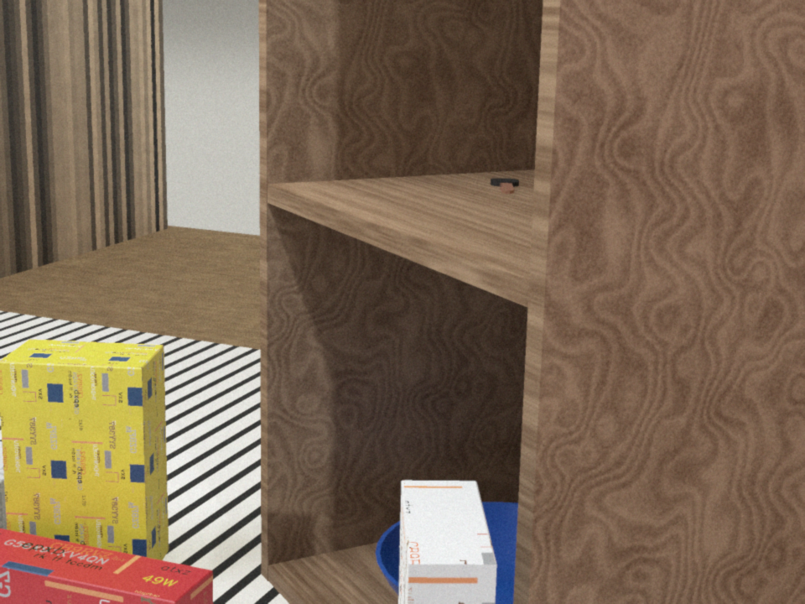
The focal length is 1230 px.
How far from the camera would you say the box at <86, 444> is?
The box at <86, 444> has a depth from the camera of 83.5 cm.
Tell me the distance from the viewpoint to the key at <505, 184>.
The z-distance from the camera to the key at <505, 184> is 80.5 cm.
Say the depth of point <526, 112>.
Relative to the camera, point <526, 112> sits at a depth of 88.5 cm.
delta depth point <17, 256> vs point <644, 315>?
The depth offset of point <17, 256> relative to point <644, 315> is 421.2 cm.
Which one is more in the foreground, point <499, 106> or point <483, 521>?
Weighing point <499, 106> against point <483, 521> for camera distance, the nearer is point <483, 521>.
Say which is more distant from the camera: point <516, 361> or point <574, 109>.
In this photo, of point <516, 361> and point <574, 109>, the more distant one is point <516, 361>.
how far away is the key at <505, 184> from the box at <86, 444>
Measured point to point, the box at <86, 444> and the key at <505, 184> are 33.1 cm apart.
